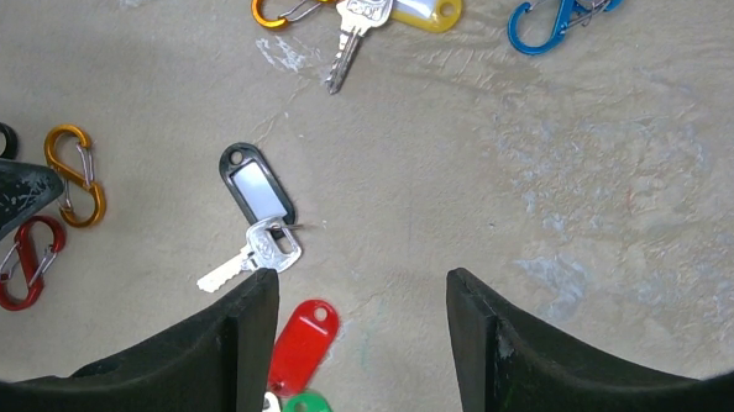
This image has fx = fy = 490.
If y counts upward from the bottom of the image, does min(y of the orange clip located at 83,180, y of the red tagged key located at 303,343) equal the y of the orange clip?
No
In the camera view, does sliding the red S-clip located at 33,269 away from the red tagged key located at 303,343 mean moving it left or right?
Left
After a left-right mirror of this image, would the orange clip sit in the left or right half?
Right
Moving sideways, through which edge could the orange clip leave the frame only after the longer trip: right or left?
Right
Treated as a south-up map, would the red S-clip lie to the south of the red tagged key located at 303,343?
Yes
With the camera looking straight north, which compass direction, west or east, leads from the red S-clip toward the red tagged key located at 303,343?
East
